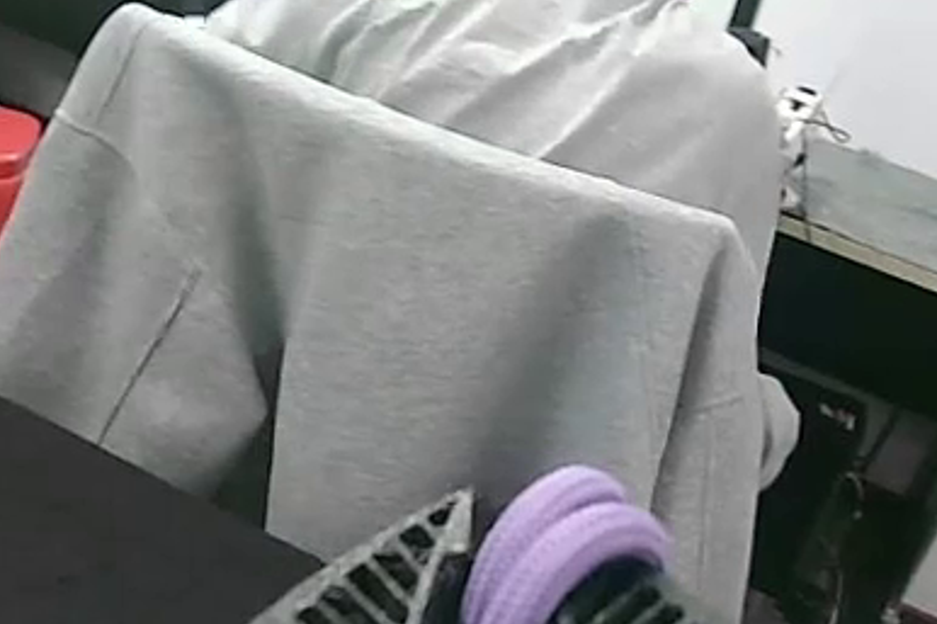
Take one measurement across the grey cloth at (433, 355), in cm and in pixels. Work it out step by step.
Actual size ≈ 59.4 cm
Endpoints: (17, 205), (757, 472)
Apparent size = sqrt((757 - 17)^2 + (472 - 205)^2) = 787 px
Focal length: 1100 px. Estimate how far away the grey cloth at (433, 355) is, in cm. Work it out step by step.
Distance from the camera = focal length * actual size / apparent size = 1100 * 59.4 / 787 = 83.0 cm
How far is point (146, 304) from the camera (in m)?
0.852
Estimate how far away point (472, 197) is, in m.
0.760
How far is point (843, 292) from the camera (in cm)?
197.1
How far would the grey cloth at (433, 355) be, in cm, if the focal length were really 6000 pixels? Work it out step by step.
Distance from the camera = focal length * actual size / apparent size = 6000 * 59.4 / 787 = 452.9 cm
